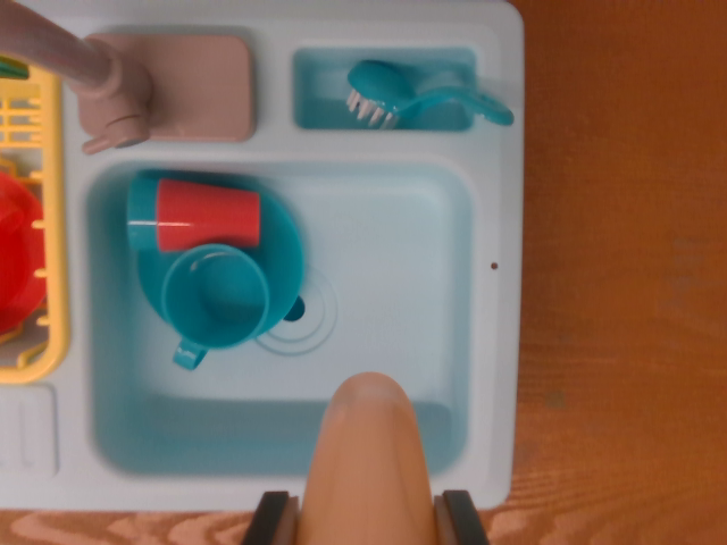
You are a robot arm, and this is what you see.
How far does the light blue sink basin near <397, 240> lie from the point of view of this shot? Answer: 41.9 cm
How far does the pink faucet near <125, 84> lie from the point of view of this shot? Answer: 30.1 cm
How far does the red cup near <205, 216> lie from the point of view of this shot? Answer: 37.8 cm
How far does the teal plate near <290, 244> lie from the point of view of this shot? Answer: 41.0 cm
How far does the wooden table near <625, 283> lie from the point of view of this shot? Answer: 45.8 cm
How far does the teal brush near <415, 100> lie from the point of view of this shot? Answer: 35.4 cm
